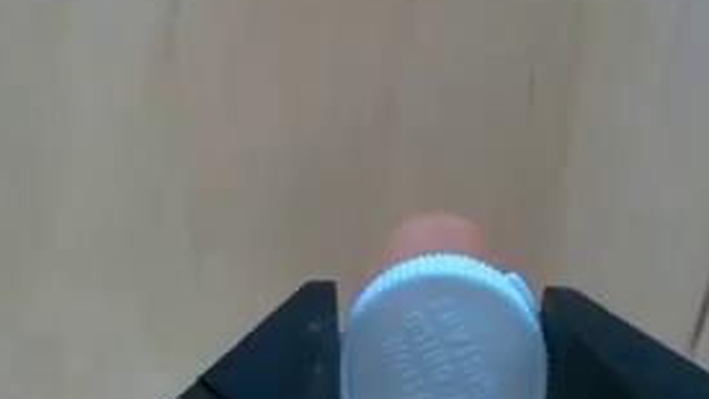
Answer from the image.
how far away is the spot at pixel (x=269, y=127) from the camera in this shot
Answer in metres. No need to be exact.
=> 0.24 metres
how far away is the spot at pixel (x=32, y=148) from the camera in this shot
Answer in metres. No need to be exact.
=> 0.23 metres
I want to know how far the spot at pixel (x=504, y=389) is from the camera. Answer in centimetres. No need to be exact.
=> 10 centimetres
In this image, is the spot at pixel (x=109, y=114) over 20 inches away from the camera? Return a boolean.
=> false
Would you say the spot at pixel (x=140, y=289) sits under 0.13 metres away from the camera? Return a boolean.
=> false
